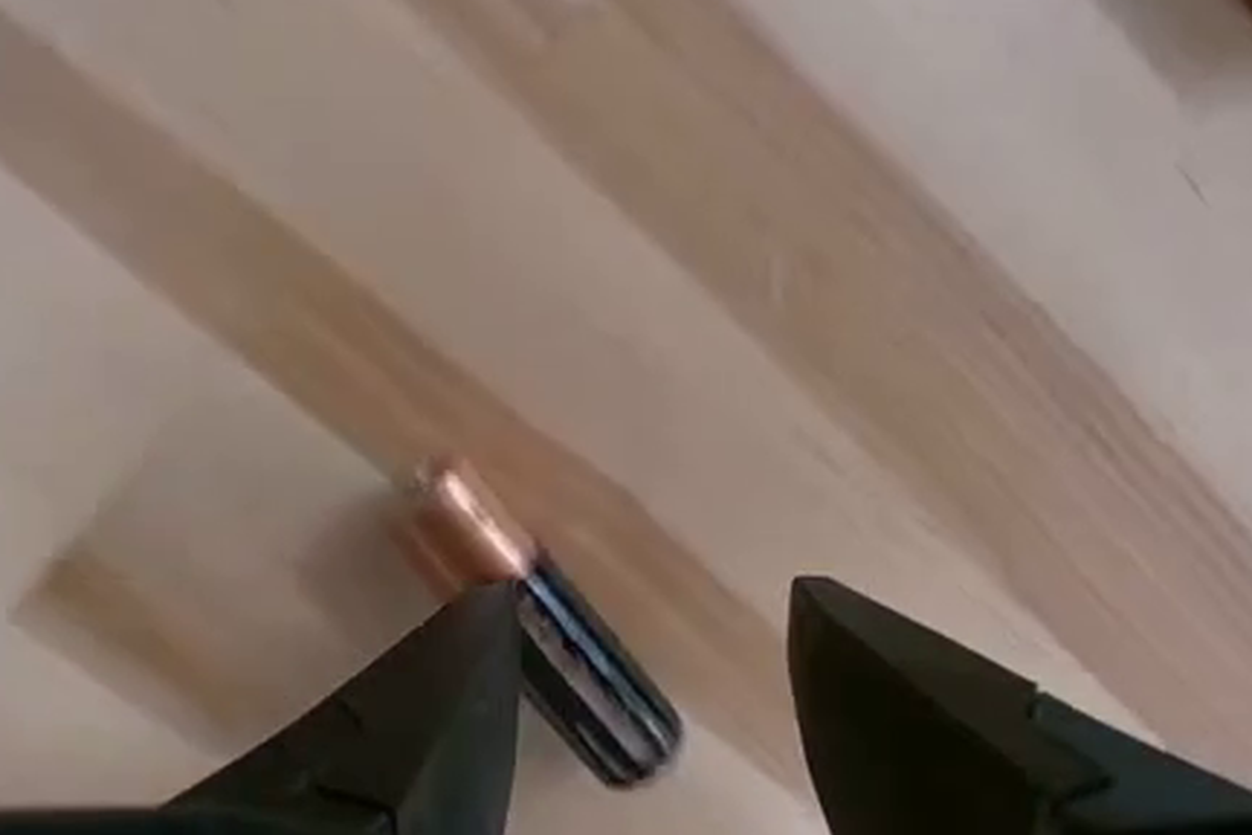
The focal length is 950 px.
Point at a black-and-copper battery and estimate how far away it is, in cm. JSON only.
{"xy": [592, 688], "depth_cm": 11.7}
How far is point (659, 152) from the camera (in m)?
0.115
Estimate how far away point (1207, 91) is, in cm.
12.5
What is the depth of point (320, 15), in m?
0.105
